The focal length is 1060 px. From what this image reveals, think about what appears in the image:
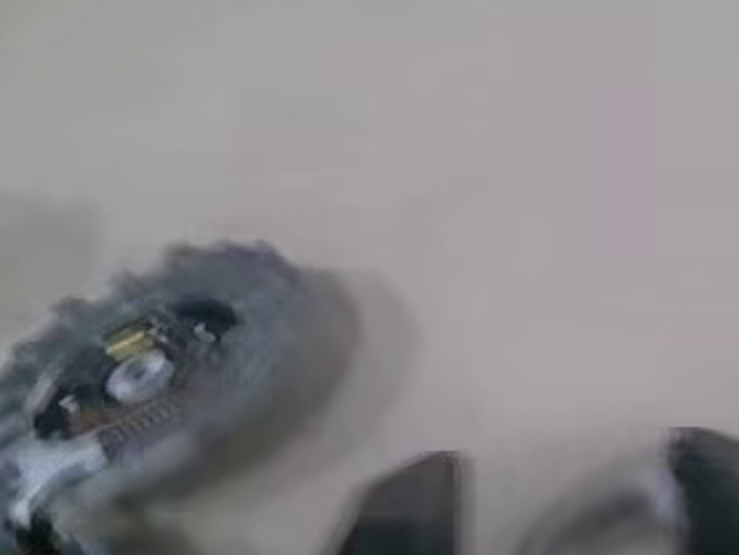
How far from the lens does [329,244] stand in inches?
10.40

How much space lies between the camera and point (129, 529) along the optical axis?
0.732 feet

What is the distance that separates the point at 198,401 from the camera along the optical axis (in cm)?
20.8

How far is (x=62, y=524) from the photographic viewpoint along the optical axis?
7.97 inches

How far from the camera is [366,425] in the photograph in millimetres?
214

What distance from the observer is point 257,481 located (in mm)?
217

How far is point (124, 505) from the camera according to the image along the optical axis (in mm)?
230

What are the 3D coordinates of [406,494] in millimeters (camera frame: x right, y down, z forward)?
(3, 18, 88)

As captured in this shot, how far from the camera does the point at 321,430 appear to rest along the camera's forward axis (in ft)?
0.720

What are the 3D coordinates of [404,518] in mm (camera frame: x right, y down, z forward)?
(3, 20, 85)

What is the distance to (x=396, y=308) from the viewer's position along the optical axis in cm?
23.7

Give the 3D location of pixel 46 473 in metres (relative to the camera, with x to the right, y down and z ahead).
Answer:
(-0.062, 0.038, 0.206)
